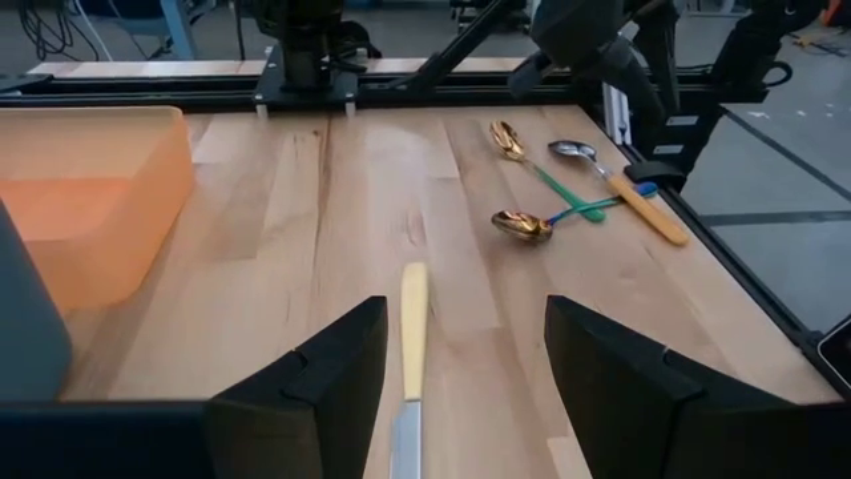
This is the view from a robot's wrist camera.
Would rotating the camera to the left push the coloured-handled spoons near <577, 202> further from the centre of view? Format: JSON -> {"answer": "yes"}
Which side of the image, left or right, is nearer to the coloured-handled spoons near <577, 202>? Format: JSON -> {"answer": "right"}
